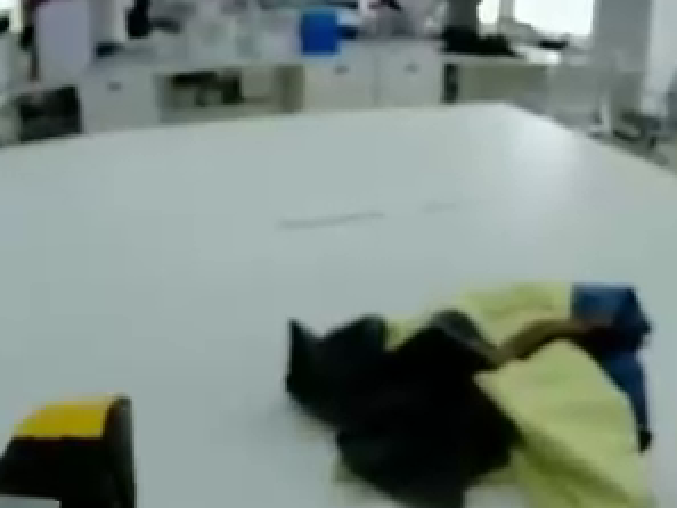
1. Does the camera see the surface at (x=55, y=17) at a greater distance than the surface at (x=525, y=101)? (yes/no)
No
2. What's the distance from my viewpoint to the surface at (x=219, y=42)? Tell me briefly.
Roughly 2.231 m.
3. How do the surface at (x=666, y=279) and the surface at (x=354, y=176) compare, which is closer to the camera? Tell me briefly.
Should be the surface at (x=666, y=279).
